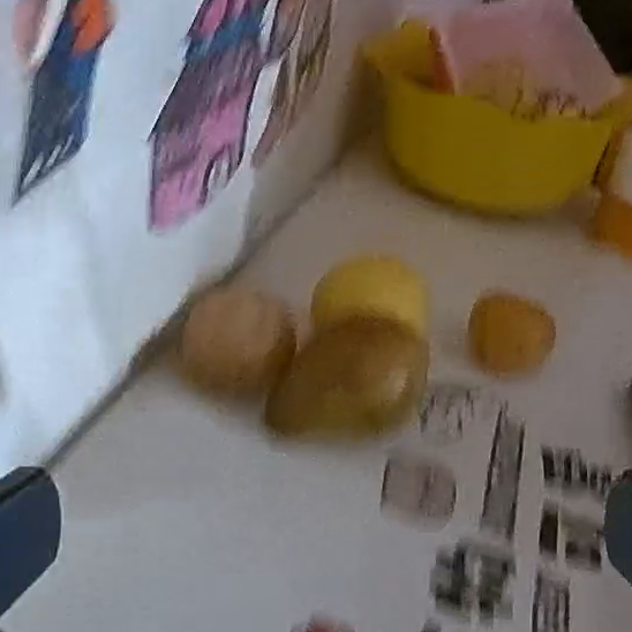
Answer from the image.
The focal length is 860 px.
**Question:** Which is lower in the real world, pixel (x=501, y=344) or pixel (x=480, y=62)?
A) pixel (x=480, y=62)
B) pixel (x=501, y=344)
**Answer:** B) pixel (x=501, y=344)

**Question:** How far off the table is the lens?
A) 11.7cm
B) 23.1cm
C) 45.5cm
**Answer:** B) 23.1cm

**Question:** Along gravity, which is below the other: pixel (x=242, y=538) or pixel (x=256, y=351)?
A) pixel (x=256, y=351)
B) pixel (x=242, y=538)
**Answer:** B) pixel (x=242, y=538)

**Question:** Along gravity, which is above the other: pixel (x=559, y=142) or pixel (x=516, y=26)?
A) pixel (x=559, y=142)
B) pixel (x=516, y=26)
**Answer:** B) pixel (x=516, y=26)

